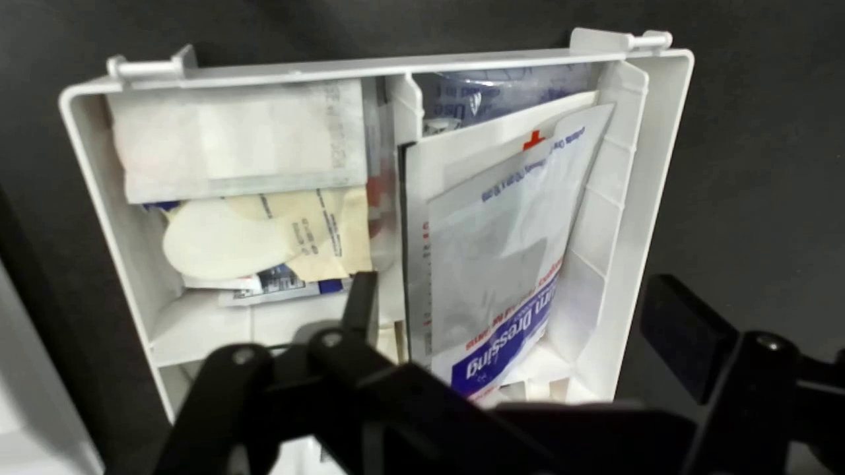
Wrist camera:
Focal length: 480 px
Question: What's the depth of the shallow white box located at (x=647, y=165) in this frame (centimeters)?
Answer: 22.7 centimeters

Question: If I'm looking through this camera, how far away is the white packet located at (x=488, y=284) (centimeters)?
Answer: 20.6 centimeters

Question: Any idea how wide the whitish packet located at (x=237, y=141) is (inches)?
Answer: 1.4 inches

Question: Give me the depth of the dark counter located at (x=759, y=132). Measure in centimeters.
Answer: 27.9 centimeters

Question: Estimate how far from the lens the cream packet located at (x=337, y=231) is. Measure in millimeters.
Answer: 194 millimeters

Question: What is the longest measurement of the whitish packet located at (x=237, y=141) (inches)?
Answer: 3.3 inches

